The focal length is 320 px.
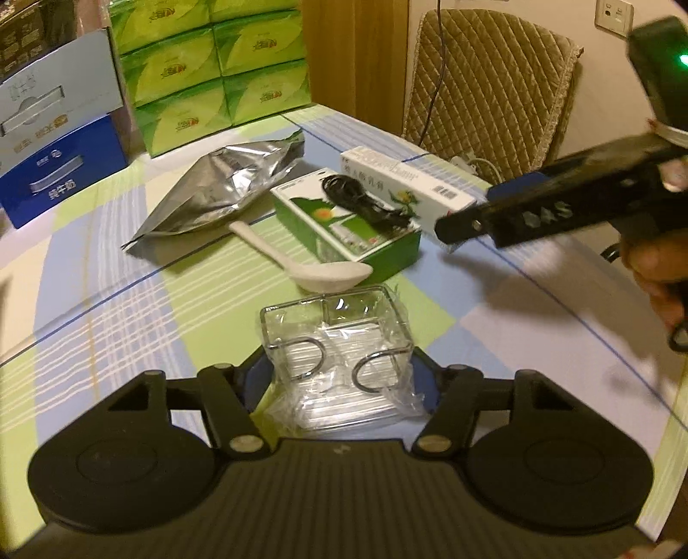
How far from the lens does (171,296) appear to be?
0.210m

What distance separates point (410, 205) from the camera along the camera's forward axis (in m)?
0.235

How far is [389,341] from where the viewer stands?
148 millimetres

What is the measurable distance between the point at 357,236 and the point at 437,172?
0.561 feet

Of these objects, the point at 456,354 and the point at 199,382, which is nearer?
the point at 199,382

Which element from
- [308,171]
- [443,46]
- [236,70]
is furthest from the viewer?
[443,46]

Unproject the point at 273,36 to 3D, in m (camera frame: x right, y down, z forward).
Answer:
(-0.096, -0.335, 0.353)

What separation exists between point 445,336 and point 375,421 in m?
0.072

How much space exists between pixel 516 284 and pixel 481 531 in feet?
0.668

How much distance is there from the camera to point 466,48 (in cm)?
57.2

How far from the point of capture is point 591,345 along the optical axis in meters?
0.165

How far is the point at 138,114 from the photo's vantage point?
12.81 inches

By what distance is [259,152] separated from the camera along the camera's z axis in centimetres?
26.8

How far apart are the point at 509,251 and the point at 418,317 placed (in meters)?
0.105

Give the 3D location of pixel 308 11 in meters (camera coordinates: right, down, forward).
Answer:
(-0.073, -0.591, 0.539)

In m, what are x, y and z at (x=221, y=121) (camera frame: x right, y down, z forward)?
(-0.174, -0.219, 0.403)

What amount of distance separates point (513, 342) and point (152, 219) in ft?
0.865

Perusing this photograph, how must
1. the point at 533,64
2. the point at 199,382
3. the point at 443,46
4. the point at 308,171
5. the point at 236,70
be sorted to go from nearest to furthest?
1. the point at 199,382
2. the point at 308,171
3. the point at 236,70
4. the point at 533,64
5. the point at 443,46

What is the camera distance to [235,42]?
33.4cm

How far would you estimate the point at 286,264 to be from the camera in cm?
22.3

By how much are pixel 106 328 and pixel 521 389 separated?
0.830 ft

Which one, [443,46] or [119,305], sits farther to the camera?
[443,46]
